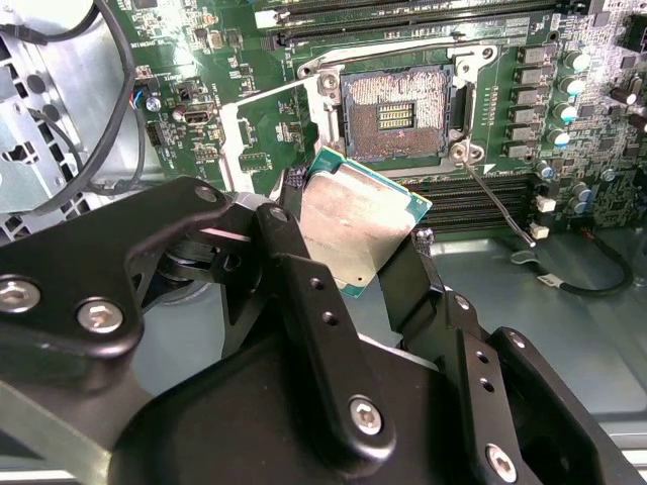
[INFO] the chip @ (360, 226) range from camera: 14.7 centimeters.
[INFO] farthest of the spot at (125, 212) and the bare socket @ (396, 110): The bare socket @ (396, 110).
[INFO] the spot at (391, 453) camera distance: 6.3 centimeters.
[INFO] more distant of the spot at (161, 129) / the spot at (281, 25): The spot at (161, 129).
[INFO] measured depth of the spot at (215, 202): 10.8 centimeters.
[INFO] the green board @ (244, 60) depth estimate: 20.8 centimeters.
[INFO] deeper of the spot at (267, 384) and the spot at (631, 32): The spot at (631, 32).
